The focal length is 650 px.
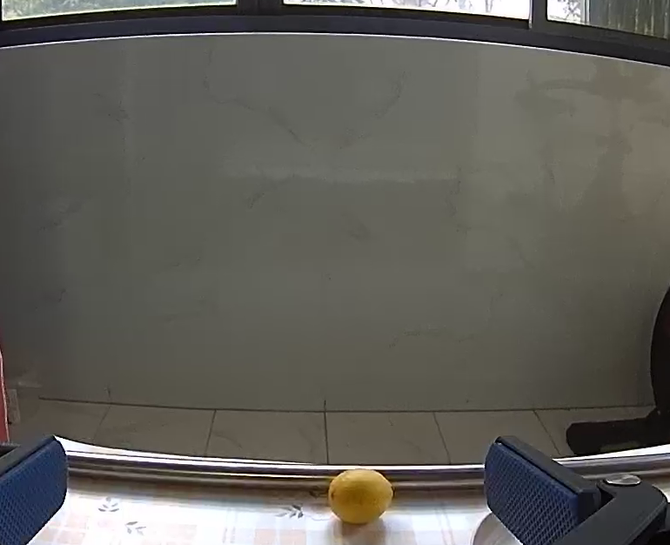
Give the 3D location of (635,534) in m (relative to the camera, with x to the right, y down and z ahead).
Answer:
(0.044, 0.037, 0.081)

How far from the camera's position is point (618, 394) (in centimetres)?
176.3

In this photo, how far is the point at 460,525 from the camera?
0.602 meters

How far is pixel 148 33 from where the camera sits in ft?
4.910

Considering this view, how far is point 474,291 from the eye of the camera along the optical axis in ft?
5.425

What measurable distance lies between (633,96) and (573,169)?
258 mm

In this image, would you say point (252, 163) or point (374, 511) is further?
point (252, 163)

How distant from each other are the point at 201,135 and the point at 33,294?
0.625m

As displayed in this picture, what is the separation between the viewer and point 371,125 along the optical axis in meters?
1.520

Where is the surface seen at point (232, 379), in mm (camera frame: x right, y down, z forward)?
(-270, 283, 1700)

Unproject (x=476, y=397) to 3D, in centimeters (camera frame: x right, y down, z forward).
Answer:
(39.2, 34.0, 174.6)

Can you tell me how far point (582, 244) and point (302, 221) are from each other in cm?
73.4

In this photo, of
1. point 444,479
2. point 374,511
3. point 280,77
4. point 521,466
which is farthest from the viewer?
point 280,77

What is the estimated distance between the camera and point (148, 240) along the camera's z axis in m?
1.579

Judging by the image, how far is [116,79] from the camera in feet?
4.778

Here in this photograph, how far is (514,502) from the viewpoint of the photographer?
12.2 cm

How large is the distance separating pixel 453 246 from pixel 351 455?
0.574 metres

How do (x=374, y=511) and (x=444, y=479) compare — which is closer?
(x=374, y=511)

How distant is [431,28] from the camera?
154.4 centimetres

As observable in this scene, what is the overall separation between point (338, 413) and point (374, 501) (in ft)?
3.794

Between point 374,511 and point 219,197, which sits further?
point 219,197

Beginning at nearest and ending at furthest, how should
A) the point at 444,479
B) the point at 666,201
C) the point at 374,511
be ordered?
the point at 374,511, the point at 444,479, the point at 666,201

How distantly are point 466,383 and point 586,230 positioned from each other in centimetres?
52.2
